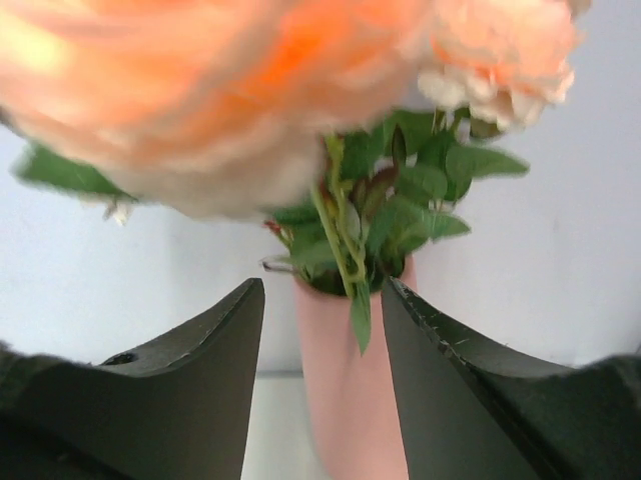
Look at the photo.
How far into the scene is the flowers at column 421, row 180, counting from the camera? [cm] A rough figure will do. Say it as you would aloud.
twenty-one centimetres
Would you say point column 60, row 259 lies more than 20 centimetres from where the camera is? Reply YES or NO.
YES
